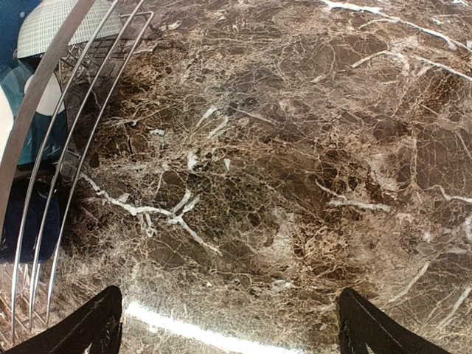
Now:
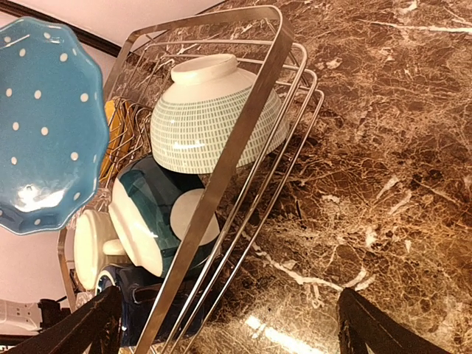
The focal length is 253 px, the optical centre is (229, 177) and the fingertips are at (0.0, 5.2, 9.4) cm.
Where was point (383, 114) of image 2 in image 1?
[207, 59]
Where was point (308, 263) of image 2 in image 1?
[139, 193]
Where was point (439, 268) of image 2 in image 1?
[261, 181]
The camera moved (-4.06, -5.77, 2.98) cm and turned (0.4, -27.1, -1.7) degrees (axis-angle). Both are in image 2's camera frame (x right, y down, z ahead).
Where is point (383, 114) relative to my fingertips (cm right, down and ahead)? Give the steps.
Match in image 1: (207, 59)
Lens distortion: noticeable, but triangulation still works here
With the camera's turn undone = (207, 59) rotated by (-0.4, 27.1, 1.7) degrees = (336, 53)
Shift in y = 53 - 114 = -61 px
Pixels from centre = 53 - 177 = -124 px
Depth = (focal length * move down - pixels from centre * move ahead) / shift = (253 * (-5.77) - (-124) * 2.98) / (-61) = (-1459.81 - (-369.52)) / (-61) = -1090.29 / (-61) = 17.9 cm
Right of the camera: about 12.8 cm
Down from the camera: about -5.2 cm
Offset = (right, down, depth) - fingertips = (12.8, -5.2, 17.9) - (0.0, 5.2, 9.4) = (12.8, -10.4, 8.5) cm
Would closing now pinch that exact spot? no
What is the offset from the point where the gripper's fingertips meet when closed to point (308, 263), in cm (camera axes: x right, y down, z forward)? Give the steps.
Match in image 1: (139, 193)
Lens distortion: too large to triangulate
Estimated depth: about 19.9 cm
Right of the camera: about 6.7 cm
Down from the camera: about 7.3 cm
Offset = (right, down, depth) - fingertips = (6.7, 7.3, 19.9) - (0.0, 5.2, 9.4) = (6.7, 2.1, 10.5) cm
Would closing now pinch that exact spot? no
